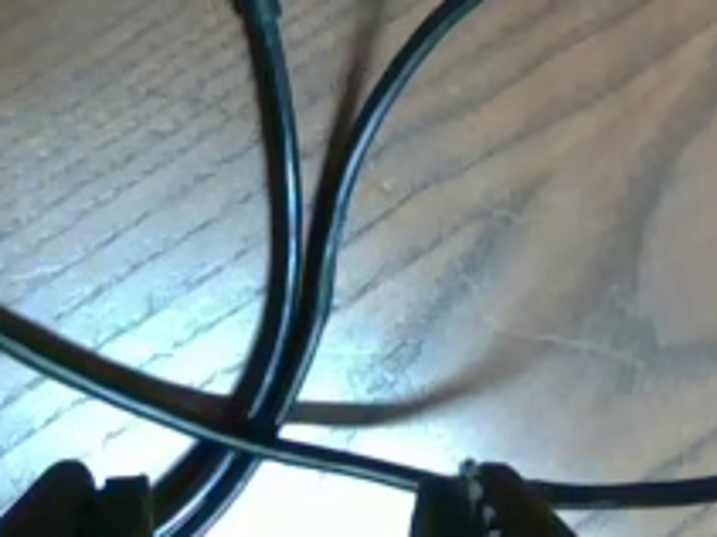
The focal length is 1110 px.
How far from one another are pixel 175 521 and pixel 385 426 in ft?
0.150

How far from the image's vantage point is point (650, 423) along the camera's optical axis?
25.3 cm

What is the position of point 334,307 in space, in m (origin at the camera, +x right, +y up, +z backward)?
(-0.005, -0.007, -0.219)

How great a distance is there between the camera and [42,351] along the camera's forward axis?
0.197 meters

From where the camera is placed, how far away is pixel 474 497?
9.0cm

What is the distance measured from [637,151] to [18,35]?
13.0 centimetres

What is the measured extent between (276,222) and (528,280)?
0.057 m

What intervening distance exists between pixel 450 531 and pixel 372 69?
13.2 centimetres

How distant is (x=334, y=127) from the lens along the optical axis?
212mm

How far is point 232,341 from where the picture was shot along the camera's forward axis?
0.212m

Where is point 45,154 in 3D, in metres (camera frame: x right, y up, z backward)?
(-0.056, 0.020, -0.192)

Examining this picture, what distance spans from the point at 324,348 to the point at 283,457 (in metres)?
0.022

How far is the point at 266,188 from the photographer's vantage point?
20.9cm

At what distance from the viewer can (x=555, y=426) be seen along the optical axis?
243 mm

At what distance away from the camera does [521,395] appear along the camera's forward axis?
0.783ft

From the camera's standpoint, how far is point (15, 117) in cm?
18.9

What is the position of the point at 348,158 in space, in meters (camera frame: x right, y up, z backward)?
(-0.002, 0.021, -0.211)

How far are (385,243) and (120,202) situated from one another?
5.3 cm
